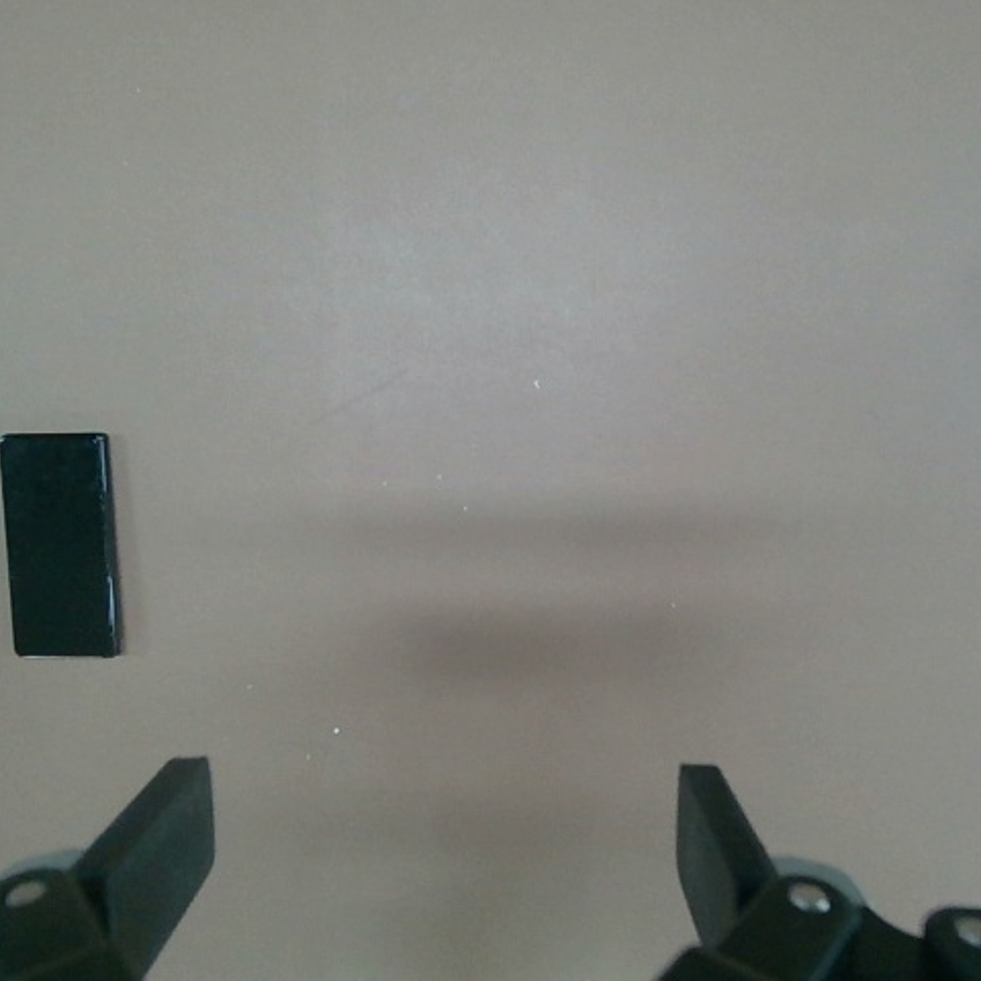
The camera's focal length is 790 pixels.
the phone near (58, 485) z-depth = 53.6 cm
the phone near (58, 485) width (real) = 7.6 cm
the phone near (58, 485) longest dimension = 15.4 cm
